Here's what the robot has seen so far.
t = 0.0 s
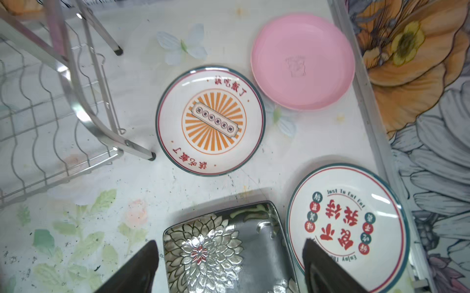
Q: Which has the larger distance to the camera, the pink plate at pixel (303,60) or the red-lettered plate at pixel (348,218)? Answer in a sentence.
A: The pink plate is farther.
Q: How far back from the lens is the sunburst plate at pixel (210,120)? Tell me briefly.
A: Depth: 32 cm.
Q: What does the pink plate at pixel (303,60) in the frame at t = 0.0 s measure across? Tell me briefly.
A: About 19 cm, judging by the image.
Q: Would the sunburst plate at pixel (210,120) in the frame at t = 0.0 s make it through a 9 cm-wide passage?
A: nope
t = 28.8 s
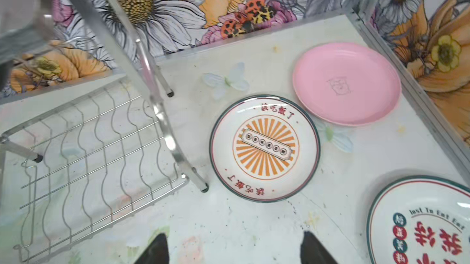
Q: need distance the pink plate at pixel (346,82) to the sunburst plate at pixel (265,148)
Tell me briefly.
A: Somewhere around 22 cm.
